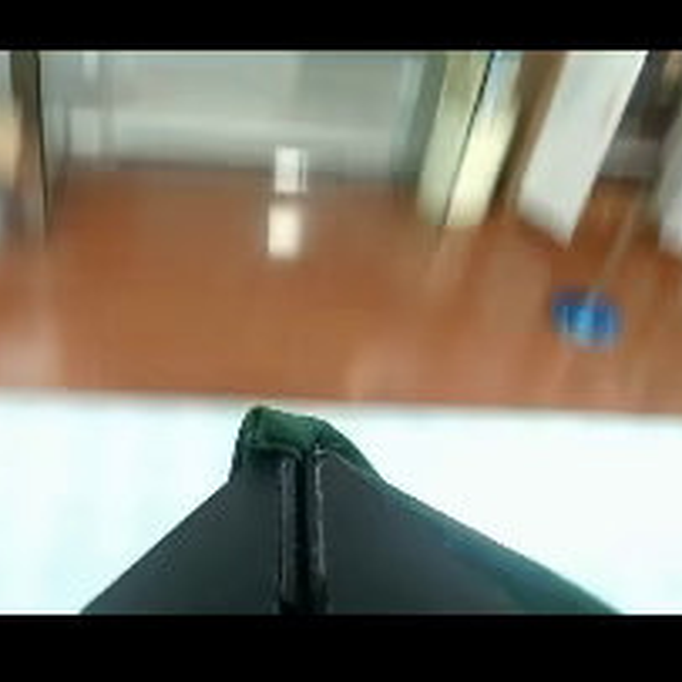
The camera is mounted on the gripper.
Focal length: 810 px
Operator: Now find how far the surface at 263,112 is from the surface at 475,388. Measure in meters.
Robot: My estimate is 0.657 meters.
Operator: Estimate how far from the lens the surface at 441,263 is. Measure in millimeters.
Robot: 1274 millimeters.
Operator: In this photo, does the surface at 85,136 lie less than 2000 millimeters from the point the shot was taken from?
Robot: yes
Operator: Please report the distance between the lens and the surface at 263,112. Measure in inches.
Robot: 55.3 inches.
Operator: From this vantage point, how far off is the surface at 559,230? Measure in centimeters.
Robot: Looks like 142.3 centimeters.
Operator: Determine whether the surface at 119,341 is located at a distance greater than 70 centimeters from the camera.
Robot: yes
